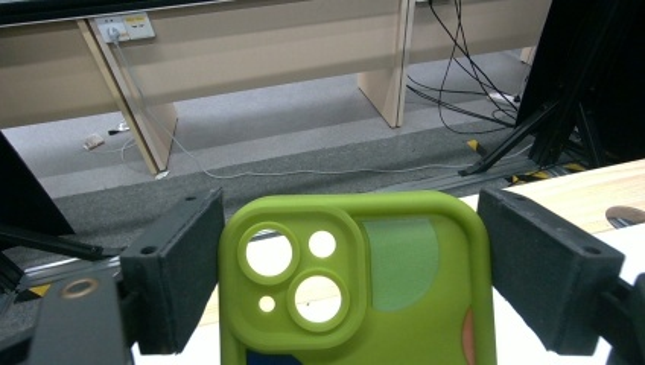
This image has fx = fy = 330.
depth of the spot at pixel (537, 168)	1.39 meters
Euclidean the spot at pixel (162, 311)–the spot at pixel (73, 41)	1.52 meters
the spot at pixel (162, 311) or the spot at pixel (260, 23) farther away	The spot at pixel (260, 23)
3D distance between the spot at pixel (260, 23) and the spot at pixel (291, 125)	0.63 meters
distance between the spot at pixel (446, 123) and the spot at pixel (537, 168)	0.50 meters
